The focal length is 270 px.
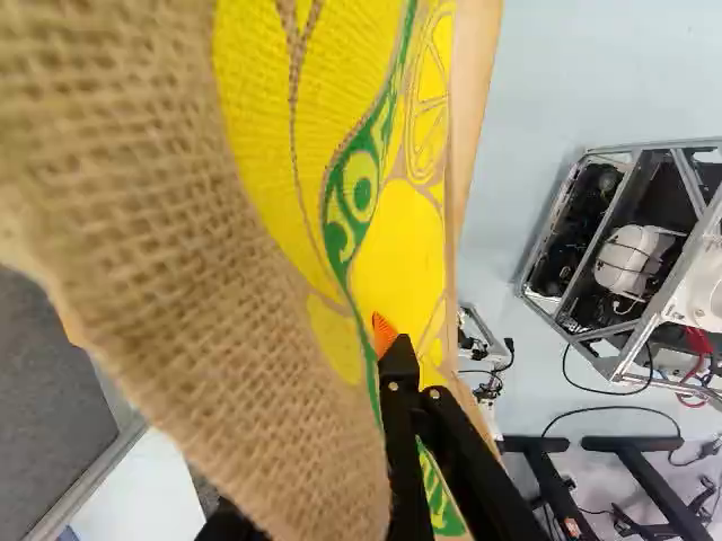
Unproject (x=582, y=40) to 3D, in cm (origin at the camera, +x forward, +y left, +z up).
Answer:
(82.0, -66.3, 75.6)

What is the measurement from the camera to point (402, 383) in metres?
0.136

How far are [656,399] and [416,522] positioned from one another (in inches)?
78.72

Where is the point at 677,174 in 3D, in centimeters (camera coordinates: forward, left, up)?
(64.3, -75.5, 26.2)

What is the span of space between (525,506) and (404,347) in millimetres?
84

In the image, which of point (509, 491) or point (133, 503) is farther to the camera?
point (133, 503)

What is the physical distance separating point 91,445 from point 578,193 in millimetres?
1480

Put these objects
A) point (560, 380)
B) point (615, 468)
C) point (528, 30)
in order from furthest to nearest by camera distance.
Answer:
point (615, 468) > point (560, 380) > point (528, 30)

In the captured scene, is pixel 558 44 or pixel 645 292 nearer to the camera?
pixel 645 292

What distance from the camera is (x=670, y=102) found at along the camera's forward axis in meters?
0.877

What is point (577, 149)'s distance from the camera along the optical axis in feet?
3.086

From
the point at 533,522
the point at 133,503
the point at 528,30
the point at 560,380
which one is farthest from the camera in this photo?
the point at 133,503

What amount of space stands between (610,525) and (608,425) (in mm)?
887

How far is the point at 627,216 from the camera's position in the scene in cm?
72.6

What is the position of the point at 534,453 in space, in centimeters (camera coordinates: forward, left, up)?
(137.7, -83.8, -89.4)

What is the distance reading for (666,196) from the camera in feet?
2.184

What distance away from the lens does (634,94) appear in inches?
34.37

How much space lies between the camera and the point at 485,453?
9.8cm

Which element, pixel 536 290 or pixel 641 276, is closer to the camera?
pixel 641 276

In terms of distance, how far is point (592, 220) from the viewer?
2.999 ft

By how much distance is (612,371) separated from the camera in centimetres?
61.9

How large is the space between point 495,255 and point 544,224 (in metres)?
0.207

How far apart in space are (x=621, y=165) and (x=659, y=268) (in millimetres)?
497
